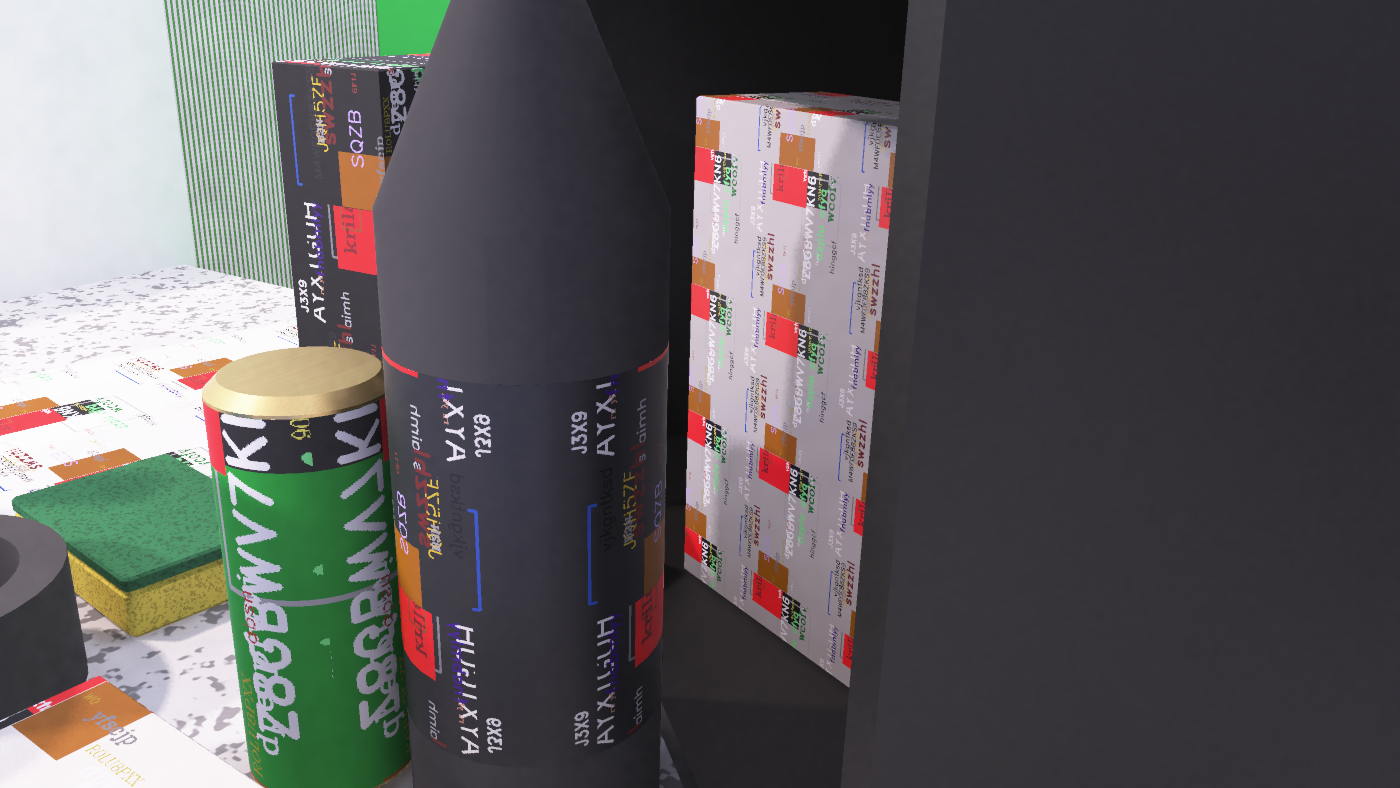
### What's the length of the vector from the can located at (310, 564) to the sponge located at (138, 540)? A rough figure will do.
Approximately 178mm.

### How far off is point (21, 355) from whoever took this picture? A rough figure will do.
Approximately 741mm.

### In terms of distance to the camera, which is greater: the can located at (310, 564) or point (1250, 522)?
The can located at (310, 564).

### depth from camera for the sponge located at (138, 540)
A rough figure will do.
Approximately 450mm.

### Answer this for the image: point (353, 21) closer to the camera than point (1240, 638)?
No.

